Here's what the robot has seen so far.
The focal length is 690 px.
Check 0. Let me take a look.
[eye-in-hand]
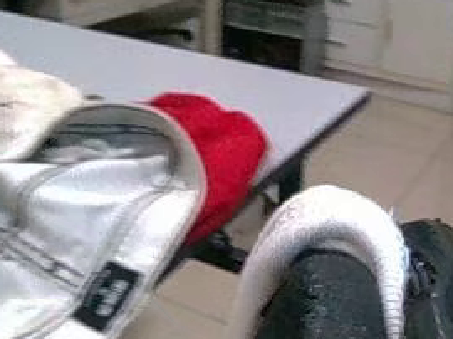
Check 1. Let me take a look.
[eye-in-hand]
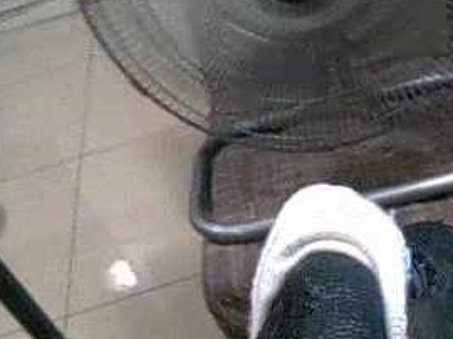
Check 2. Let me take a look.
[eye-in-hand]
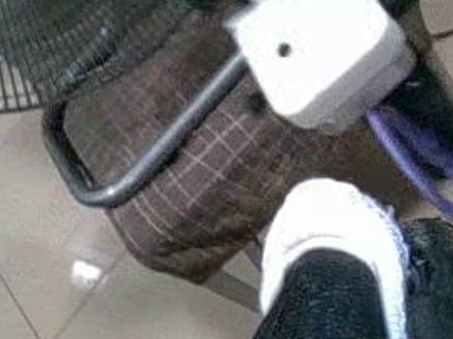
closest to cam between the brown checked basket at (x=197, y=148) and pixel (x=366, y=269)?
Pixel (x=366, y=269).
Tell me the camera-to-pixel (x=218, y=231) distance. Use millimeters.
Roughly 794 mm.
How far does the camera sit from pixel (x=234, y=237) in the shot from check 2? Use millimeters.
Roughly 812 mm.
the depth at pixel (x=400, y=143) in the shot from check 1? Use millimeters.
Roughly 903 mm.
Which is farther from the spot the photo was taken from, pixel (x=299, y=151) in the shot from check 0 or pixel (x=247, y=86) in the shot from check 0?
Pixel (x=247, y=86) in the shot from check 0.
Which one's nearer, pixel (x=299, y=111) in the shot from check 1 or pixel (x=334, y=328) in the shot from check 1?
Pixel (x=334, y=328) in the shot from check 1.
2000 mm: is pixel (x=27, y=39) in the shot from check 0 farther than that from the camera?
No.
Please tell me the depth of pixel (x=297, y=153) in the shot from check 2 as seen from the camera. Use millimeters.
Roughly 778 mm.
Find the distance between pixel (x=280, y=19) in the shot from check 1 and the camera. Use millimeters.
Roughly 724 mm.
